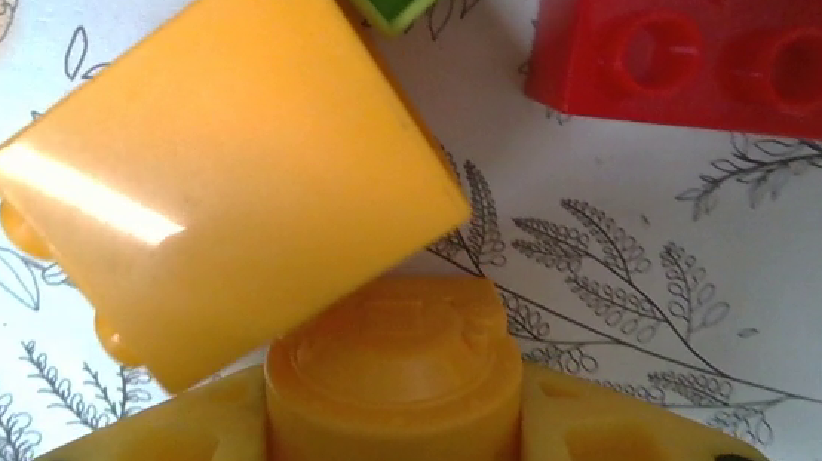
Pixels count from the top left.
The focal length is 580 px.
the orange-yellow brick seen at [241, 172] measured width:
3.7 cm
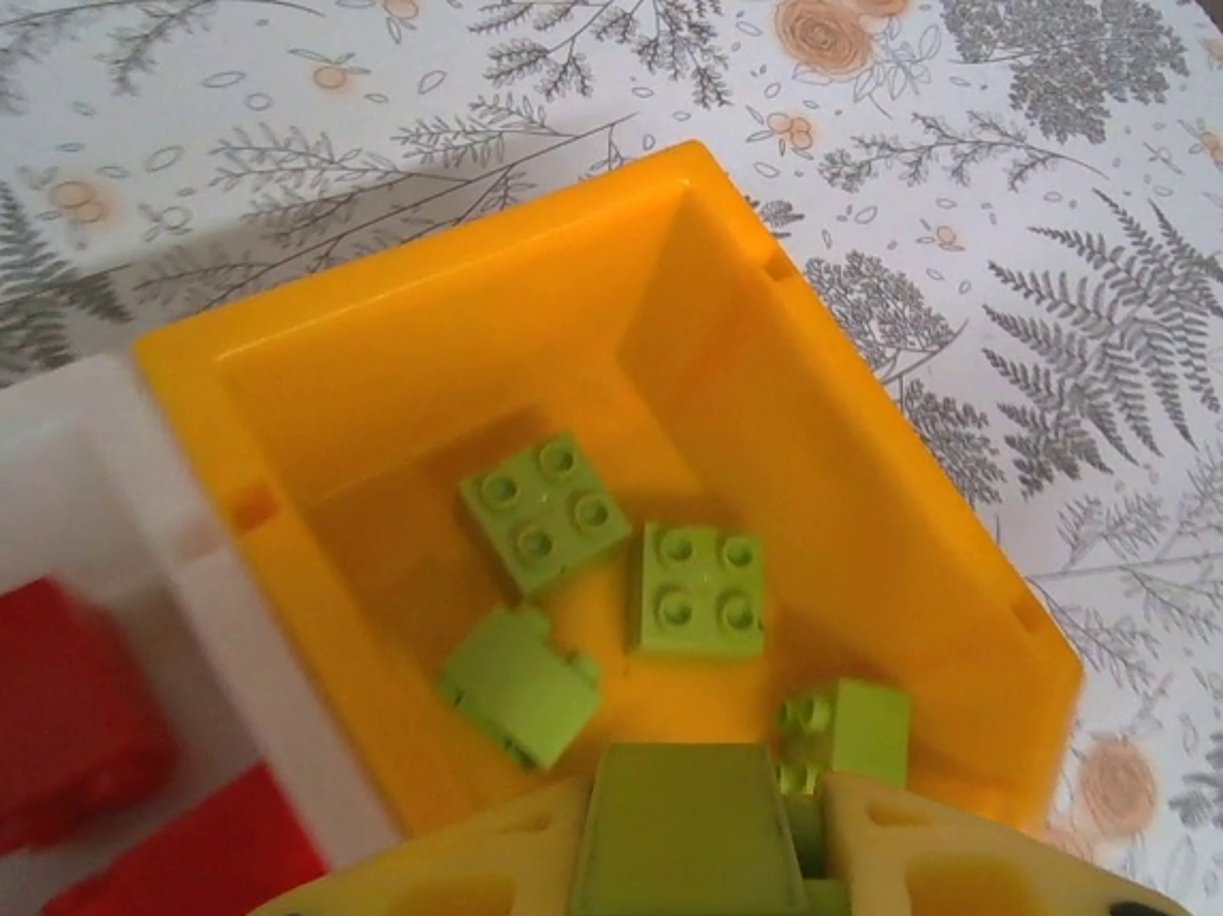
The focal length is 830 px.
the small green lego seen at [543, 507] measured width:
3.1 cm
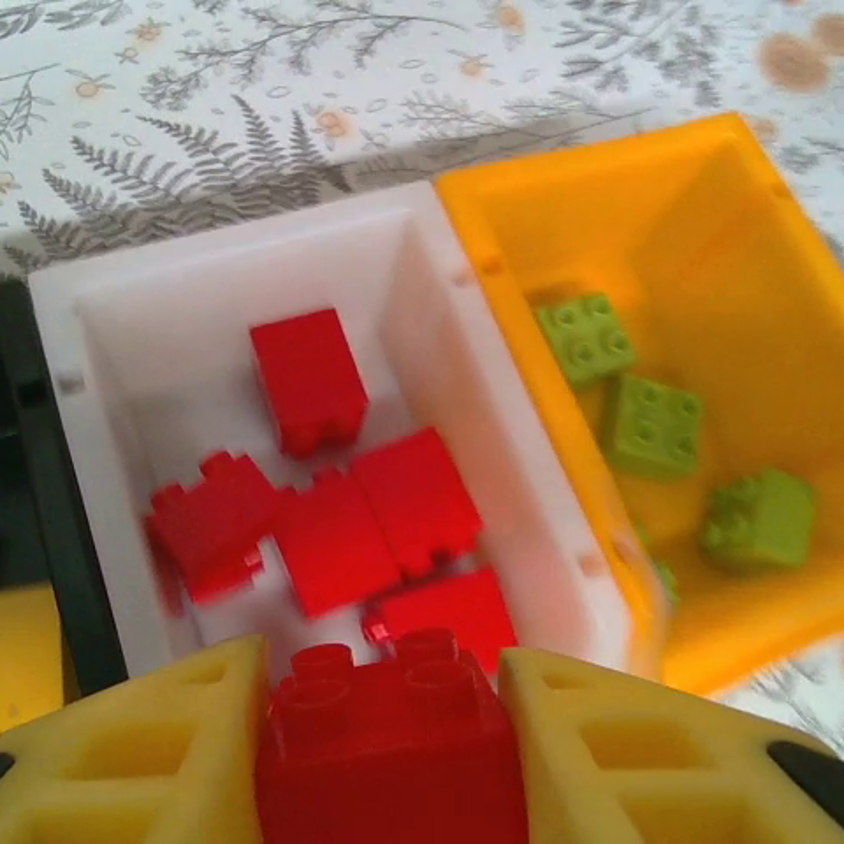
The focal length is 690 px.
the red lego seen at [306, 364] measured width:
3.2 cm
